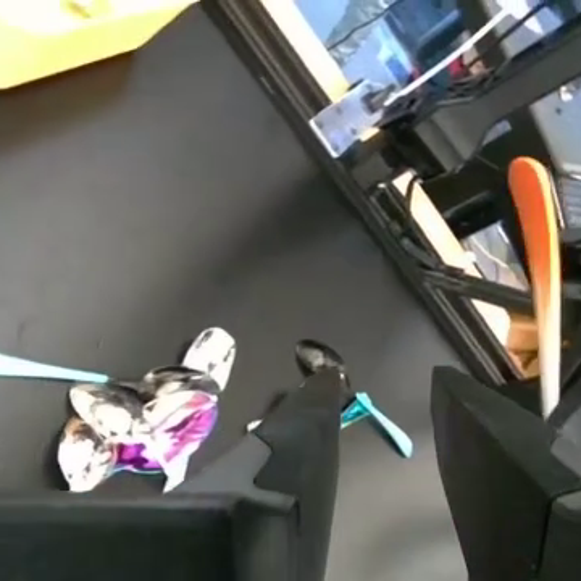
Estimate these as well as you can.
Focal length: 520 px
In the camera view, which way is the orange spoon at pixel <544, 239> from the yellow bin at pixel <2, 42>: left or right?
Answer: Right
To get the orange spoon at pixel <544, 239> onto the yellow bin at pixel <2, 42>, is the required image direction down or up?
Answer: Up
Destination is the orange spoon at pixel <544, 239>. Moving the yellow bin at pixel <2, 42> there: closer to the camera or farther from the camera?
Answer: Closer
